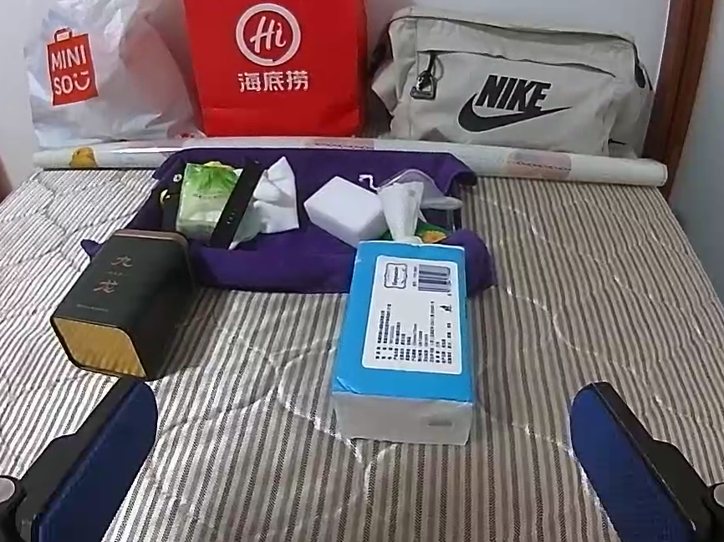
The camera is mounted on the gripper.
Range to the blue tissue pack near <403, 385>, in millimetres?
309 mm
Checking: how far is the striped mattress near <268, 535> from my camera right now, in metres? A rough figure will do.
0.28 m
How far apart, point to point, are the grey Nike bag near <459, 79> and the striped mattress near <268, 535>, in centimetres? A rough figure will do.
54 cm
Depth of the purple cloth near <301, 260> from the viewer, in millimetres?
445 mm
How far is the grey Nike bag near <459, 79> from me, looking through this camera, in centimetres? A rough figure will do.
61 cm
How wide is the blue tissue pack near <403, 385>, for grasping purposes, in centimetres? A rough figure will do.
9 cm
